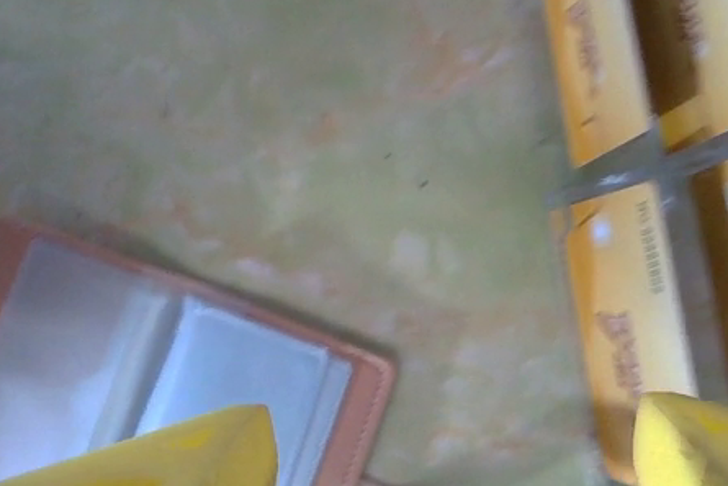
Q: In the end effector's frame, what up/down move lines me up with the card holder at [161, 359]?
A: The gripper should go 84 mm down.
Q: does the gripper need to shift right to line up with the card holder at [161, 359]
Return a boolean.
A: False
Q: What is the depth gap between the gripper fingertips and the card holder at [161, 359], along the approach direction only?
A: It's 113 mm.
